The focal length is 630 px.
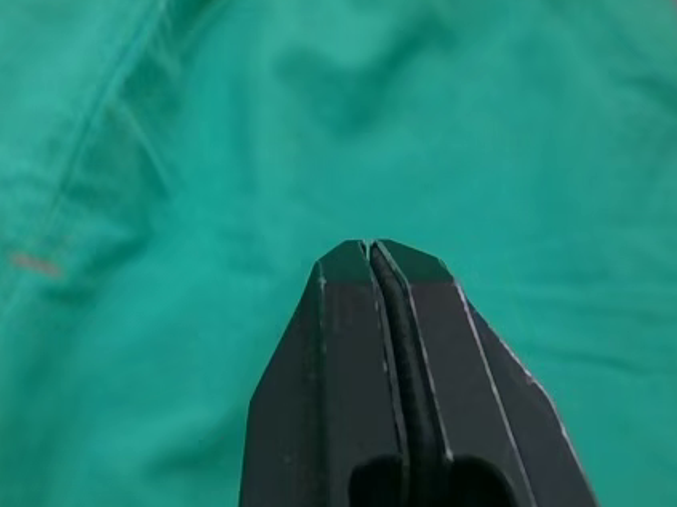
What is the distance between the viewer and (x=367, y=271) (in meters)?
0.079

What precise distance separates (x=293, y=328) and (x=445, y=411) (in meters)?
0.020

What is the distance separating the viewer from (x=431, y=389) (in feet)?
0.212

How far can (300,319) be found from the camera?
7.4 centimetres

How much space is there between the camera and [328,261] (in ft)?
0.273

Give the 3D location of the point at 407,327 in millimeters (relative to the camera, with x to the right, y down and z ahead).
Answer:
(7, 8, 71)

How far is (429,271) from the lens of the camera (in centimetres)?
8.0

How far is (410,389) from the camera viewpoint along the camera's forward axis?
0.218 ft

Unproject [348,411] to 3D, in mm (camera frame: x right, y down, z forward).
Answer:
(1, 15, 62)

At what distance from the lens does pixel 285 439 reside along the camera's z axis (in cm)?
6.2

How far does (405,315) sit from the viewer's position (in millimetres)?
73

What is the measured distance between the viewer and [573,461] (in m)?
0.062

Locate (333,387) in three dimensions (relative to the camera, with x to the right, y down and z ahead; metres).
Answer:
(-0.001, 0.013, 0.063)
